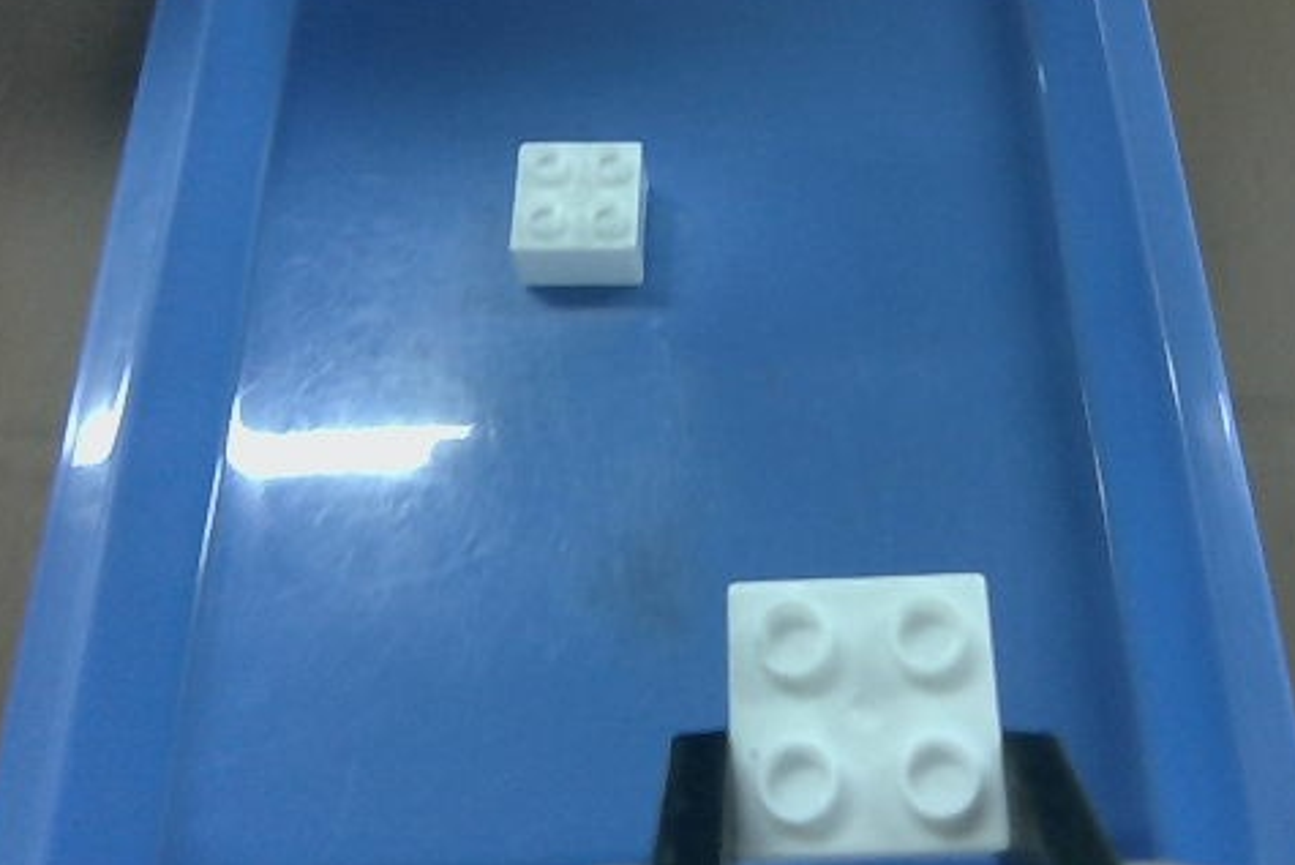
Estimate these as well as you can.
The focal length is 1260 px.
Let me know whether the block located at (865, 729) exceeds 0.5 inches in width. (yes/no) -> yes
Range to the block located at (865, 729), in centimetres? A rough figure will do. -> 15 centimetres
